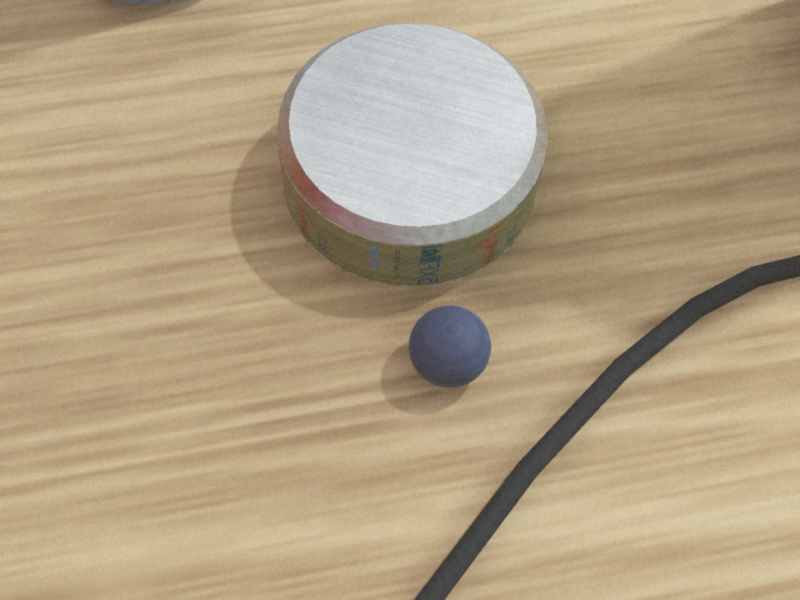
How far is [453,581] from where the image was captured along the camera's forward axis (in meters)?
0.309

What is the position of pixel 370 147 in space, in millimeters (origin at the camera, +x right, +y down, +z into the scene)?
(-9, -47, 339)

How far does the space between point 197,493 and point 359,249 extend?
0.285 feet

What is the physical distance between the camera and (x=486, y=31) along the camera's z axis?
406 mm

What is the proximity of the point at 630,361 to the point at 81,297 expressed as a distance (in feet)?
0.569

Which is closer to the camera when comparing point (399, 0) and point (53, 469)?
point (53, 469)

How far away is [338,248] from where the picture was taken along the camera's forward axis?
1.128ft

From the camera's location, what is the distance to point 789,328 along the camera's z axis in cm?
35.5

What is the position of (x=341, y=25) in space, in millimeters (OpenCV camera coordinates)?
(-21, -101, 406)

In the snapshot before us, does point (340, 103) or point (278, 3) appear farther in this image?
point (278, 3)

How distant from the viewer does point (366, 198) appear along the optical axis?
1.086 feet

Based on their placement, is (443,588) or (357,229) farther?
(357,229)

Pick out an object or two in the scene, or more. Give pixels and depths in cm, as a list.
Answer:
- ball [449, 346]: 32.2 cm

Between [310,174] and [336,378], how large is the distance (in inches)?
2.48

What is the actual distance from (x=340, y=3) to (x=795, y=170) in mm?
174

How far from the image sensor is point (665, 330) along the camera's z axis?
1.133ft

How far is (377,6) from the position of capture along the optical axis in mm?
410

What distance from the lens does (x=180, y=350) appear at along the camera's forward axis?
0.345m
